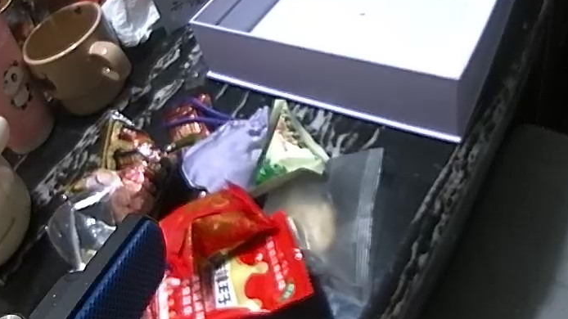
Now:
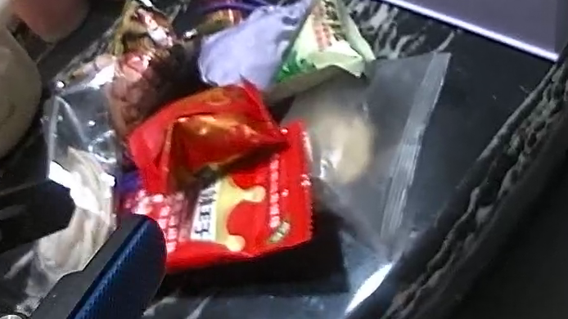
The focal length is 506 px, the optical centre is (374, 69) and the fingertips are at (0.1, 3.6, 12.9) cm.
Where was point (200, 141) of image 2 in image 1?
[212, 234]
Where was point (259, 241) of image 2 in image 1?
[273, 300]
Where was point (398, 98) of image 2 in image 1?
[348, 185]
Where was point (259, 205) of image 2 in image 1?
[266, 275]
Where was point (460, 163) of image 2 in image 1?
[399, 225]
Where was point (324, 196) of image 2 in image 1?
[311, 262]
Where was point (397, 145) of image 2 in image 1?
[354, 219]
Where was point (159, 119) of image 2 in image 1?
[173, 221]
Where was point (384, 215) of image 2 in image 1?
[355, 269]
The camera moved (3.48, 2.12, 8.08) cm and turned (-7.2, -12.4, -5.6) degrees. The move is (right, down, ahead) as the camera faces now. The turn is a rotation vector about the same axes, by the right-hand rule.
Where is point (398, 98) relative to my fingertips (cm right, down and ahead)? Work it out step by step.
In image 1: (348, 185)
Lens distortion: small
With the camera's turn undone = (348, 185) rotated by (7.2, 12.4, 5.6) degrees = (450, 123)
Disparity in x = 450 − 398 = 52 px
Pixels from centre = 450 − 374 = 76 px
Depth = (focal length × move right − pixels from centre × move ahead) ÷ disparity = (506 × 3.48 − 76 × 8.08) ÷ 52 = (1760.88 − 614.08) ÷ 52 = 1146.8 ÷ 52 = 22.1 cm
Right of the camera = (x − centre x) × depth ÷ focal length = (398 − 374) × 22.1 ÷ 506 = 1.0 cm
Down from the camera = (y − centre y) × depth ÷ focal length = (98 − 69) × 22.1 ÷ 506 = 1.3 cm
Offset = (right, down, depth) − fingertips = (1.0, 1.3, 22.1) − (0.1, 3.6, 12.9) = (0.9, -2.3, 9.2) cm
Between the fingers? no
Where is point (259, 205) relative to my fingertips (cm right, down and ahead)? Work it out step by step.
In image 1: (266, 275)
Lens distortion: too large to triangulate
Depth ≈ 19.2 cm
Right of the camera ≈ -4.5 cm
Down from the camera ≈ 5.4 cm
Offset = (right, down, depth) − fingertips = (-4.5, 5.4, 19.2) − (0.1, 3.6, 12.9) = (-4.6, 1.8, 6.3) cm
Between the fingers? no
